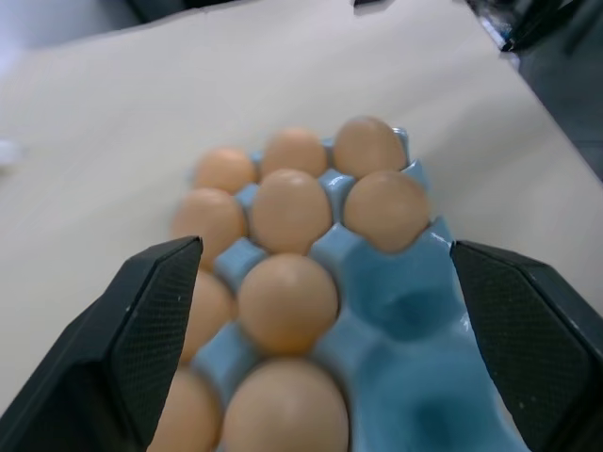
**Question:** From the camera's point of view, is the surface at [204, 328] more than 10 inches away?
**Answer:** No.

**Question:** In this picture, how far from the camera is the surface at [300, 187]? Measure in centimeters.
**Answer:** 18.9 centimeters.

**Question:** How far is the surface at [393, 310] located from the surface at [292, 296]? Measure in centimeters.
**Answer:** 4.2 centimeters.

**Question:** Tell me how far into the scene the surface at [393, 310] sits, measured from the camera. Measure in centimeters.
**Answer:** 15.0 centimeters.

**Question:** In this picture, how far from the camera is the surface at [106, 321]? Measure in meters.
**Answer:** 0.061 meters.

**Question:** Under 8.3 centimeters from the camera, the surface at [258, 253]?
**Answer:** No.

